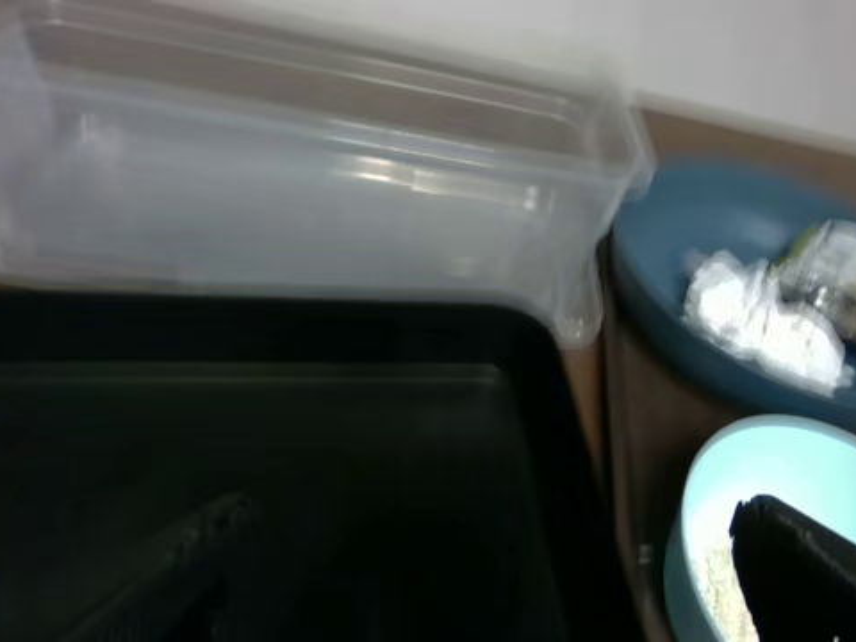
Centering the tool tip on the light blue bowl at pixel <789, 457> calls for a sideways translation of 12.2 centimetres right.
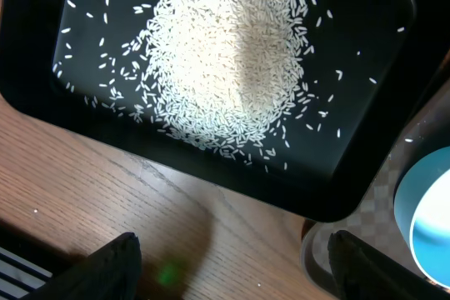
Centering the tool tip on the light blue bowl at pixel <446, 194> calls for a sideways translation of 18.7 centimetres right.
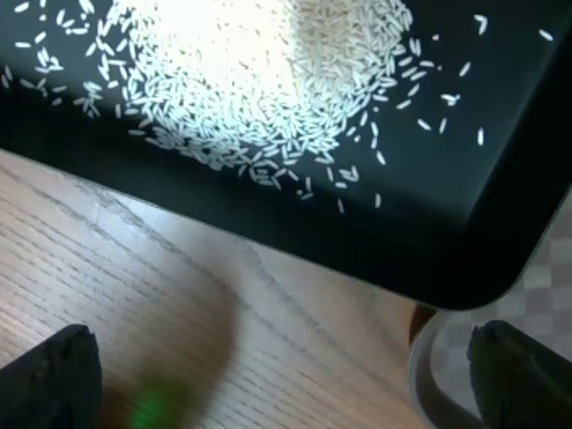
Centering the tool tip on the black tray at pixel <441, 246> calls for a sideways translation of 7.3 centimetres right.
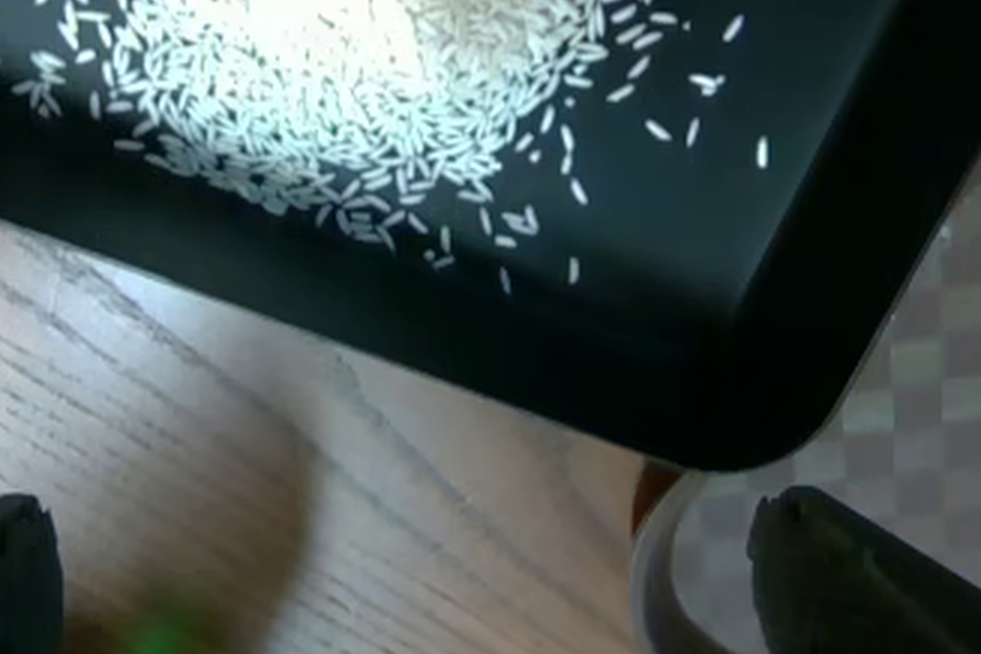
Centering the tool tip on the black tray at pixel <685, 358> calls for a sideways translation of 7.1 centimetres right.
